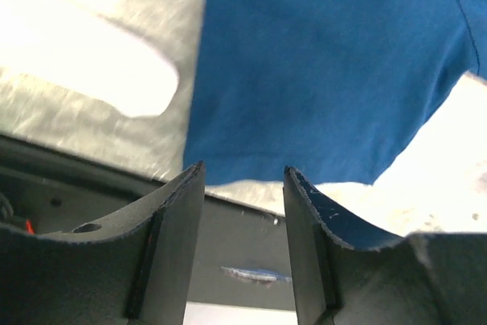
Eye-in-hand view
How far sideways must you move the gripper to be aligned with the blue t-shirt at (x=321, y=59)? Report lengths in centimetres. No need to be exact.

4 cm to the right

